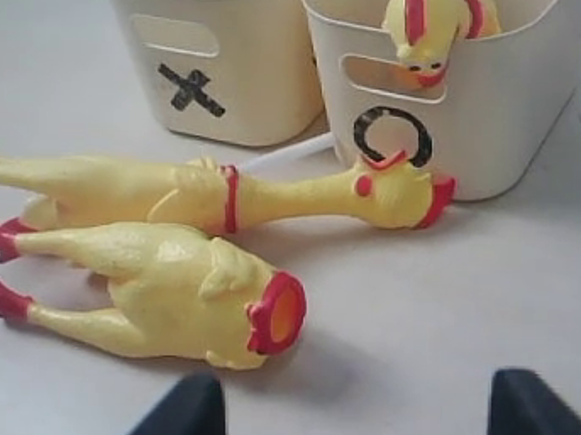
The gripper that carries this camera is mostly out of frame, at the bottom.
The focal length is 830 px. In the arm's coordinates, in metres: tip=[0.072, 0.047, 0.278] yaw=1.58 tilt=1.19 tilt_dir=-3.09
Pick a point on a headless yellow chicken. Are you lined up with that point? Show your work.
Headless yellow chicken: at (192, 295)
Where the gripper would land, going straight down: below the image
Gap right in the image ≈ -0.115 m
Gap up in the image ≈ 0.258 m
Image right, in the arm's axes = (cos(yaw), sin(yaw)) = (cos(1.58), sin(1.58)) = (-0.009, 1.000)
Image up, in the arm's axes = (-sin(yaw), cos(yaw)) = (-1.000, -0.009)
Move = gap right · image right + gap up · image up = -0.115 · (-0.009, 1.000) + 0.258 · (-1.000, -0.009) = (-0.257, -0.117) m
Target = tip + move = (0.072, 0.047) + (-0.257, -0.117) = (-0.185, -0.070) m
Length of the move = √((-0.257)² + (-0.117)²) = 0.282 m
Lined up (within 0.02 m)? 0.282 ≥ 0.02, so no
